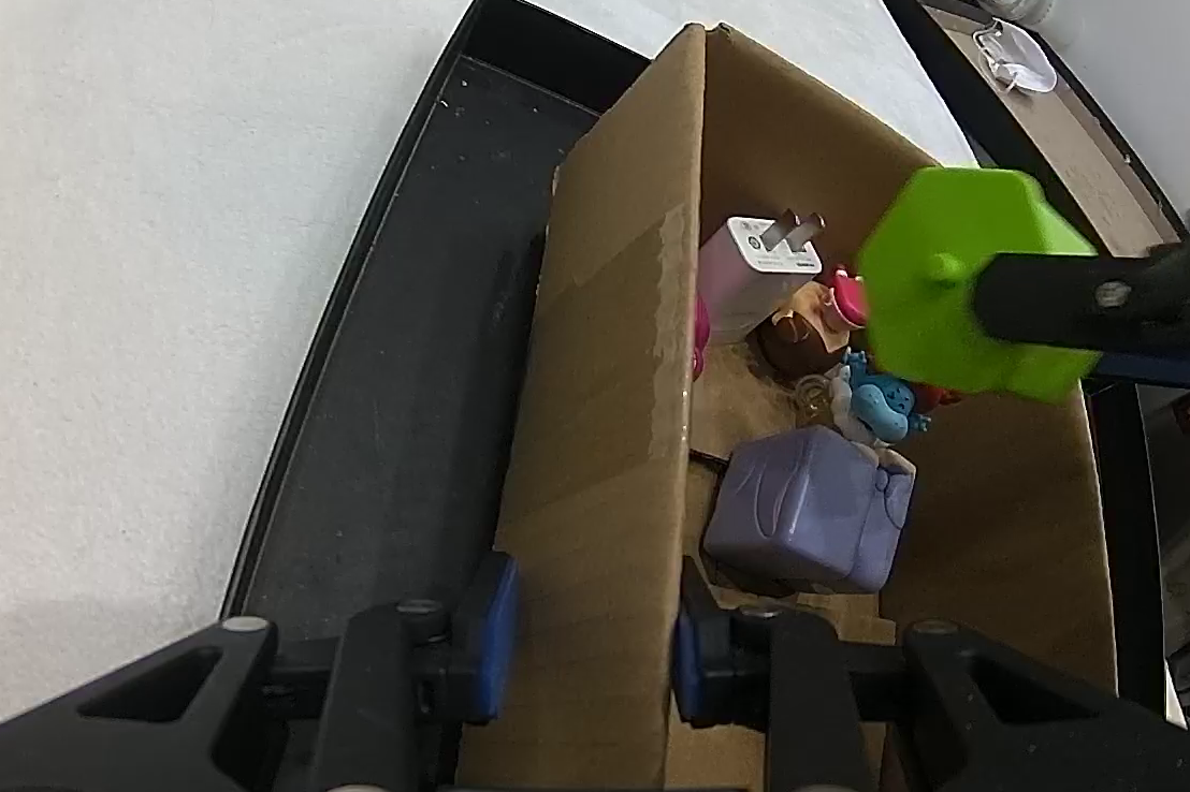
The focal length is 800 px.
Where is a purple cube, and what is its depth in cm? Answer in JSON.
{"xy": [800, 514], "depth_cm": 20.0}
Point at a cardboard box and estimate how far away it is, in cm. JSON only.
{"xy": [600, 419], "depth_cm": 15.4}
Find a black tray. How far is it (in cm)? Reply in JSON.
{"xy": [385, 354], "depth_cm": 21.5}
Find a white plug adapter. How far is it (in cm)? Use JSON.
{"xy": [757, 267], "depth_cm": 22.0}
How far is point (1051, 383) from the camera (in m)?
0.15
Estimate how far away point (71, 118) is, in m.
0.20
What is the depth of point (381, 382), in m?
0.21
